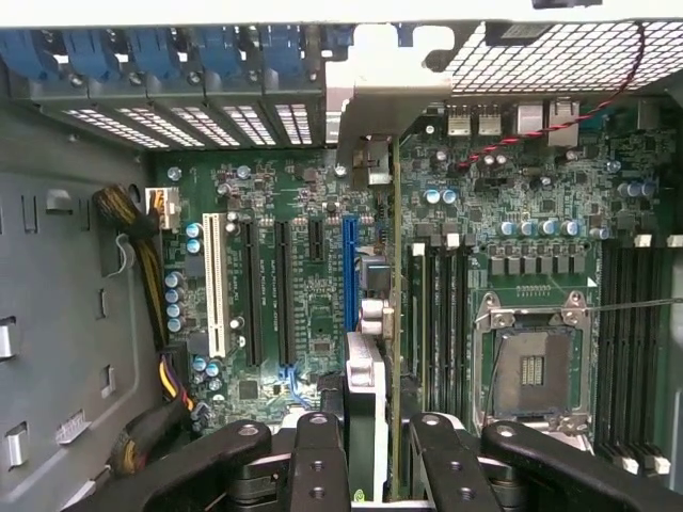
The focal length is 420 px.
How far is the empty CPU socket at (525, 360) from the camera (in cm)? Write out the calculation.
Actual size ≈ 7.7 cm
Opposite edges: (474, 360), (590, 360)
Size in pixels = 590 - 474 = 116 px
Distance from the camera = focal length * actual size / size in pixels = 420 * 7.7 / 116 = 27.9 cm
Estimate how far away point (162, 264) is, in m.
0.26
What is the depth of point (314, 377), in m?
0.27
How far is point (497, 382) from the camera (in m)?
0.27
